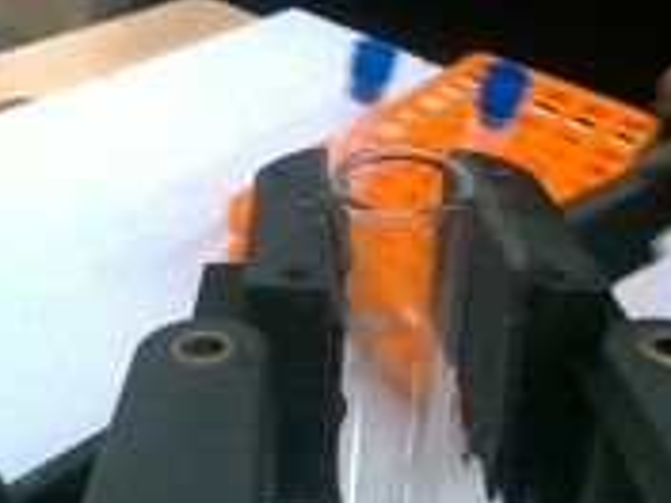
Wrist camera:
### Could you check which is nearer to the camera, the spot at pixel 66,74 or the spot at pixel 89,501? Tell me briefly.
The spot at pixel 89,501 is nearer the lens.

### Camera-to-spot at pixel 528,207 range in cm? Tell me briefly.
Estimated at 9.6 cm.

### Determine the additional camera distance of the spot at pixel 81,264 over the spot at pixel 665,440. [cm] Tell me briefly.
About 30.5 cm.

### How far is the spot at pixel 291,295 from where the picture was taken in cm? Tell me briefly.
Approximately 8.2 cm.

